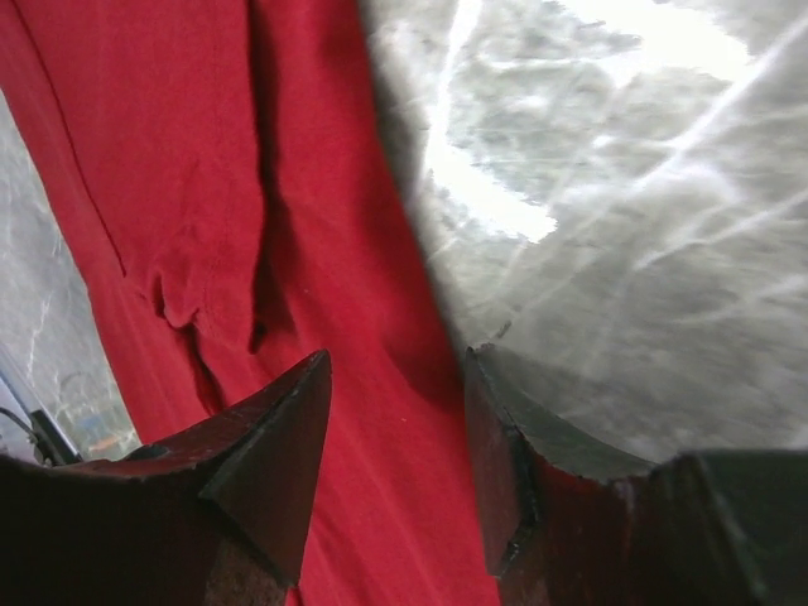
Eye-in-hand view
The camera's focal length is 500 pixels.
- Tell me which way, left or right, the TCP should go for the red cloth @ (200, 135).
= left
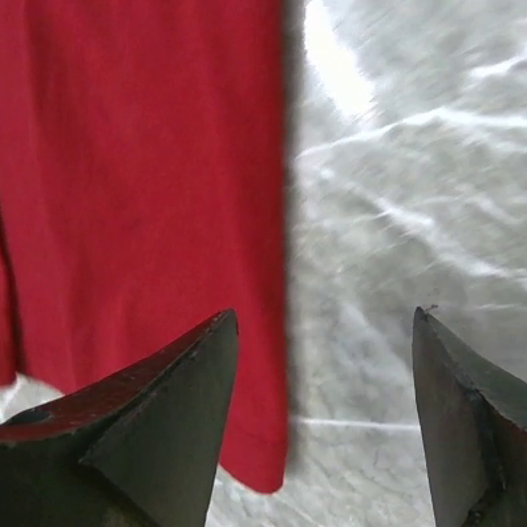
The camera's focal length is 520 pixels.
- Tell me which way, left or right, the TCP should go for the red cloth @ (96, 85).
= left
